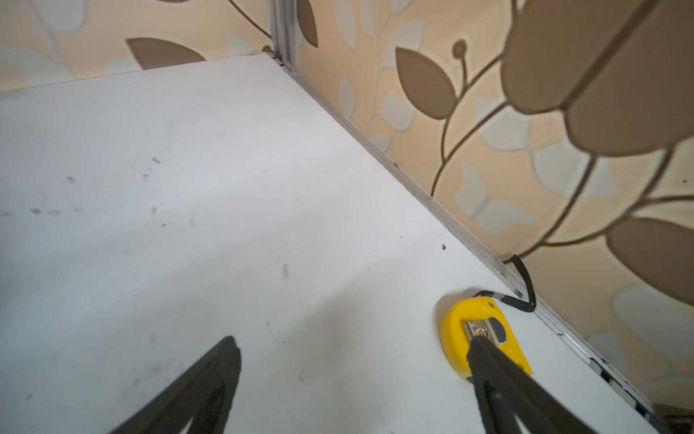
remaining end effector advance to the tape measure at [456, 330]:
67mm
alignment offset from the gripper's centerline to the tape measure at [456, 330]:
right by 81mm; down by 76mm
